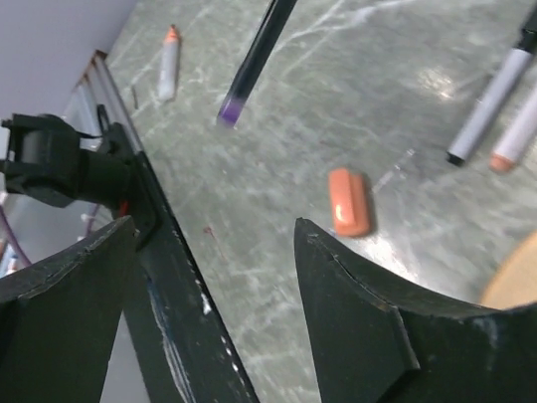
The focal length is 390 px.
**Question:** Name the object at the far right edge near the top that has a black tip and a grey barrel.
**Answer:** a marker pen

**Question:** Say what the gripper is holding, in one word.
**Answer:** nothing

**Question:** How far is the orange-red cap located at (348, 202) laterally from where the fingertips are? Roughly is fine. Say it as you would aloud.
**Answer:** Right nine centimetres.

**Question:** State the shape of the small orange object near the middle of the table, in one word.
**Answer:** rectangular

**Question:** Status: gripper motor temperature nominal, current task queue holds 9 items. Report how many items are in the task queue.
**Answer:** 9 items

